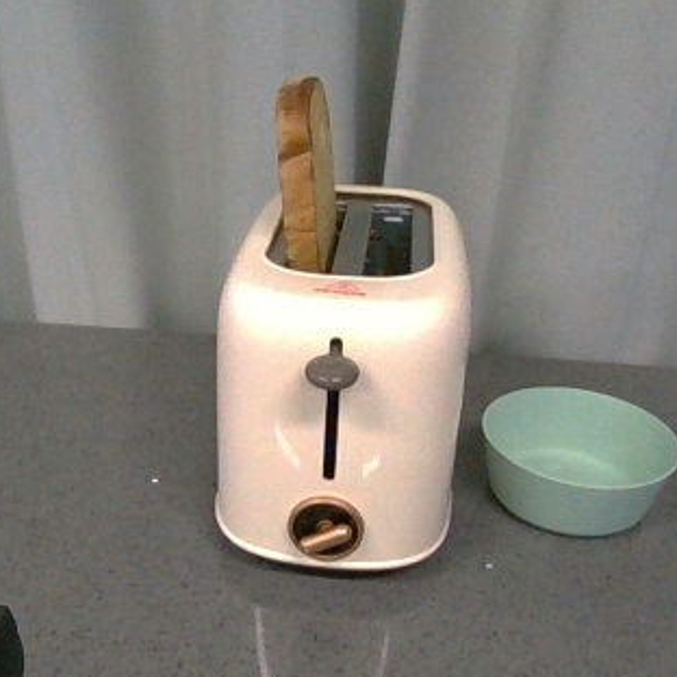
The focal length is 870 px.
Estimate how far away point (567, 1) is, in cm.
58.7
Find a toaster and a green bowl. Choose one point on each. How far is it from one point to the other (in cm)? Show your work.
Toaster: pixel (341, 361), depth ≈ 38.6 cm
Green bowl: pixel (582, 461), depth ≈ 58.4 cm
Difference across the image ≈ 18.2 cm
Depth difference = 58.4 − 38.6 = 19.8 cm
Total distance = √(difference across the image² + depth difference²) = √(18.2² + 19.8²) = 26.9 cm
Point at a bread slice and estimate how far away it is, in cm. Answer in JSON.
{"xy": [304, 113], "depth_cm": 43.3}
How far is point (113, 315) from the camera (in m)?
0.765
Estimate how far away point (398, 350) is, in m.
0.396
